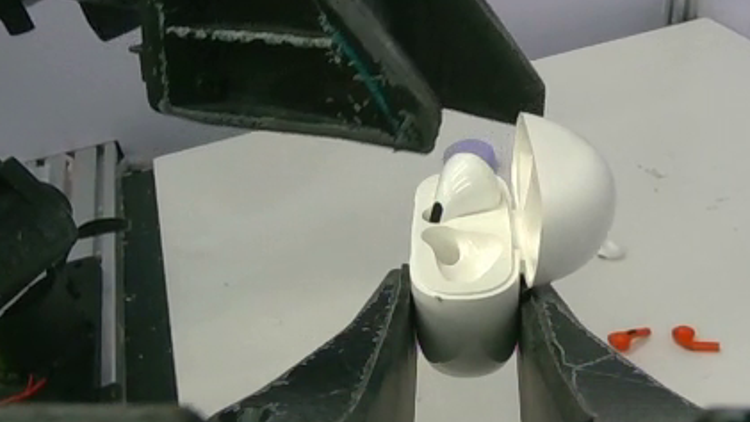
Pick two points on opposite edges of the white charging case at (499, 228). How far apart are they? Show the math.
True size ≈ 4.6 cm
Endpoints: (417, 327), (577, 136)
Apparent size = √((577 − 417)² + (327 − 136)²) = 249 px
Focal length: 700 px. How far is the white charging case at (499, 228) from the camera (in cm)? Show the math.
Distance = focal length × true size / apparent size = 700 × 4.6 / 249 = 12.9 cm
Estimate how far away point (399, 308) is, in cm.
12.0
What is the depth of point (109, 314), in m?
0.53
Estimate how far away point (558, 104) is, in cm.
75.4
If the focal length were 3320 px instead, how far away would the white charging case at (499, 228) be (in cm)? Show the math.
Distance = focal length × true size / apparent size = 3320 × 4.6 / 249 = 61.3 cm
